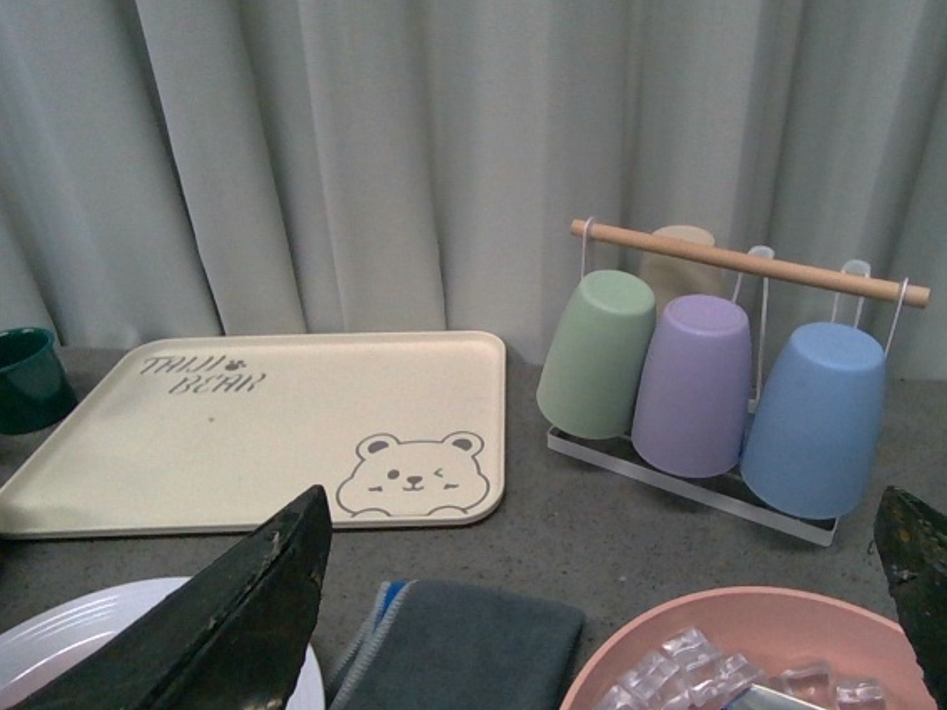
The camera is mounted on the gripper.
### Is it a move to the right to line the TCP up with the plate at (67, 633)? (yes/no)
No.

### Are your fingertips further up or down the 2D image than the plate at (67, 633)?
Up.

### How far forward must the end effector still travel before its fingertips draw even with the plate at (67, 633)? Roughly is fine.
7 inches.

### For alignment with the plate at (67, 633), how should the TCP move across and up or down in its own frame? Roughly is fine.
Left 11 inches, down 10 inches.

